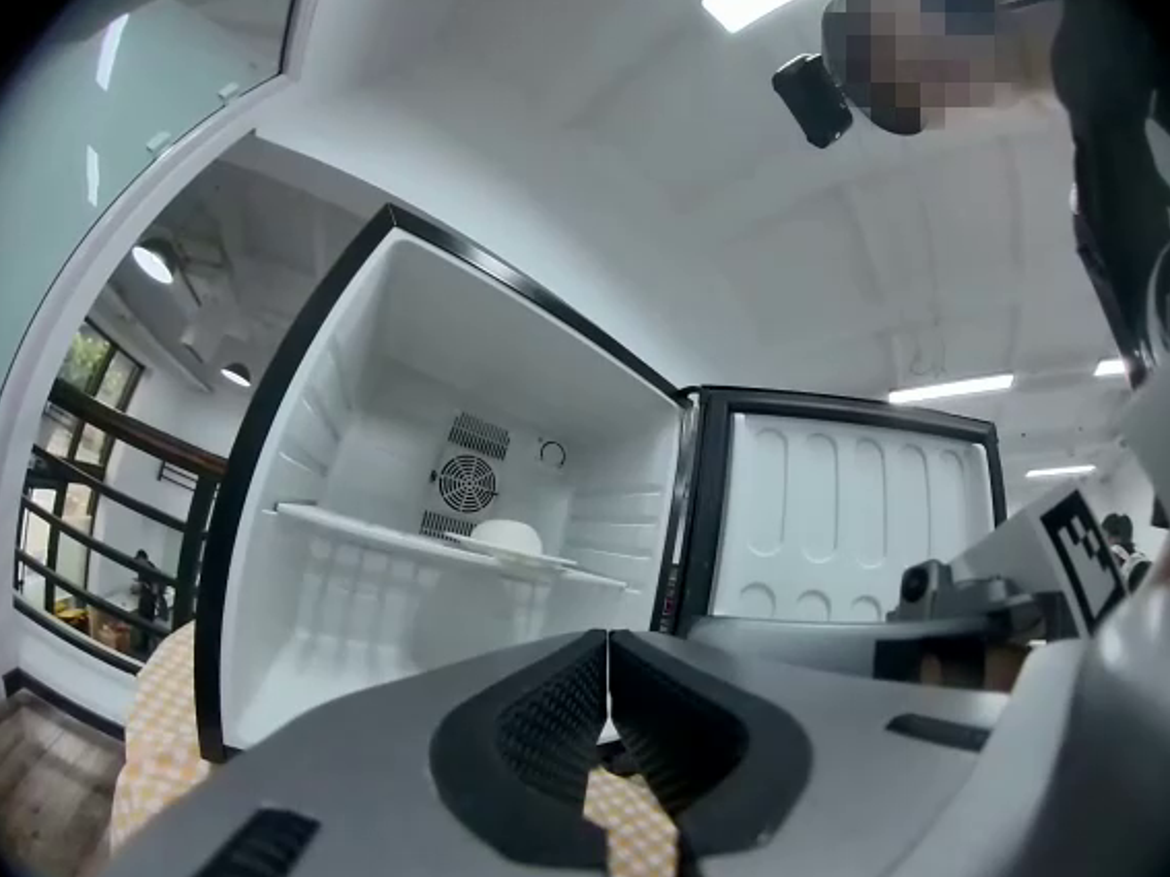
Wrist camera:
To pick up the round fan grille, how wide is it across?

8.1 centimetres

